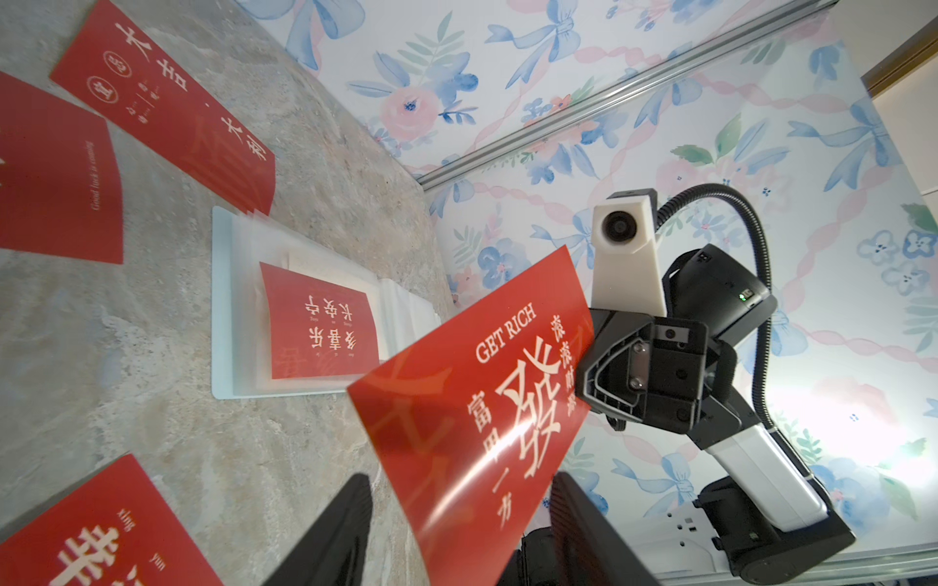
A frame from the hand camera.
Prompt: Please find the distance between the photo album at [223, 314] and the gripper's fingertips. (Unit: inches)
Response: Approximately 9.2in.

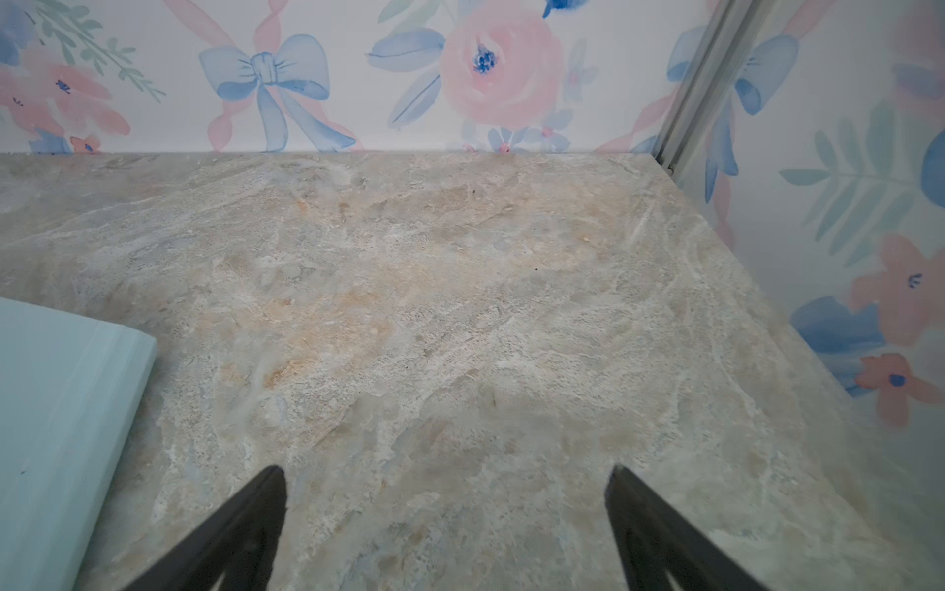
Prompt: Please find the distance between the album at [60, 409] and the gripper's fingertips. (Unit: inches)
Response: Approximately 8.9in.

